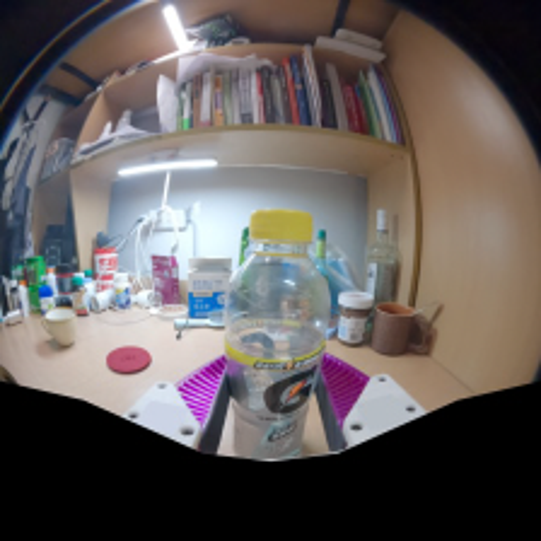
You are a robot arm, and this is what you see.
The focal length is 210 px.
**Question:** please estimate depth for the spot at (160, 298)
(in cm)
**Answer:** About 60.3 centimeters

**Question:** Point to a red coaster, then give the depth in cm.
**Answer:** (129, 361), 28.4 centimeters

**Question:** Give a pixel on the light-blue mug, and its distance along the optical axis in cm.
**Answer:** I'd need a view that shows the light-blue mug, and this one doesn't.

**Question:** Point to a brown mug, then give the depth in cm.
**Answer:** (394, 327), 37.0 centimeters

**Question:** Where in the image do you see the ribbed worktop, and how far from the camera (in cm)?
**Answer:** No ribbed worktop in view, so I can't say.

